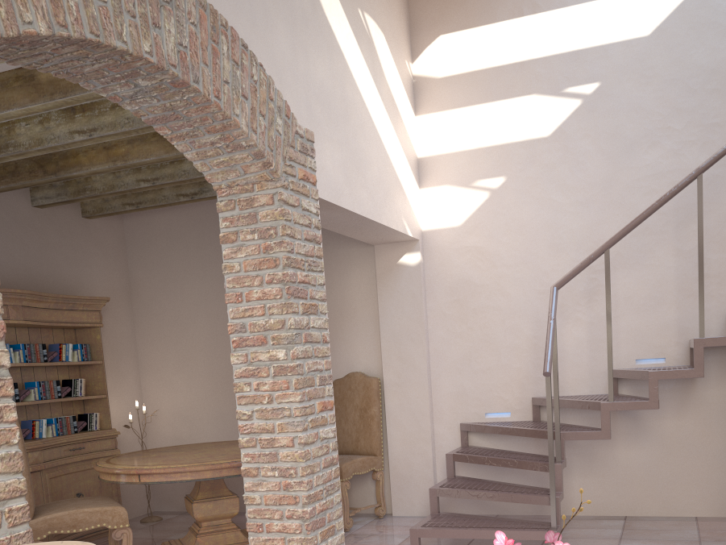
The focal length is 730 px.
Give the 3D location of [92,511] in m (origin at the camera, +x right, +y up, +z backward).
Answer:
(-1.61, -1.39, -4.20)

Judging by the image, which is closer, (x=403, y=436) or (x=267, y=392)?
(x=267, y=392)

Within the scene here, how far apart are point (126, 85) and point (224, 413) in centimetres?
394

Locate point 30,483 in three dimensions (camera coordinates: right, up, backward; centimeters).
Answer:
(-191, -119, -413)

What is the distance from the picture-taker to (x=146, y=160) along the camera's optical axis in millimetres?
5212

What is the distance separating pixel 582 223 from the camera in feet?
18.4

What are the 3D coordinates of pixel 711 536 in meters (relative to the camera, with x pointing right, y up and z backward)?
(2.31, -1.70, -4.48)

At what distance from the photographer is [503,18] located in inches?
236

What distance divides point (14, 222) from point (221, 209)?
9.21 ft

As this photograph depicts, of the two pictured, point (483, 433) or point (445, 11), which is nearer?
point (483, 433)

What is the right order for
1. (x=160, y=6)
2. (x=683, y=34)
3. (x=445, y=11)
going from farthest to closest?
(x=445, y=11) > (x=683, y=34) > (x=160, y=6)

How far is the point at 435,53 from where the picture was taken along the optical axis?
6.19 metres

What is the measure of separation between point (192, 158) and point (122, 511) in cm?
207

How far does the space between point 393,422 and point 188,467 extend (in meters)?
2.01

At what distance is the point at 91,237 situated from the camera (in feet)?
22.4

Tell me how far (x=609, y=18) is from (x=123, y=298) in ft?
15.3

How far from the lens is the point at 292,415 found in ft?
12.6

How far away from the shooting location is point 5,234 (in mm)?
5982

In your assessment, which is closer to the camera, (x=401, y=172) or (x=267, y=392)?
(x=267, y=392)

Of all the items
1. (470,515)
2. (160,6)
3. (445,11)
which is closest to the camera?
(160,6)

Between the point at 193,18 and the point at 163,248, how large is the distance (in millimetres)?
3899

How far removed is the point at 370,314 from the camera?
6.21 metres

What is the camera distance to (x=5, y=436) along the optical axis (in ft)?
7.03
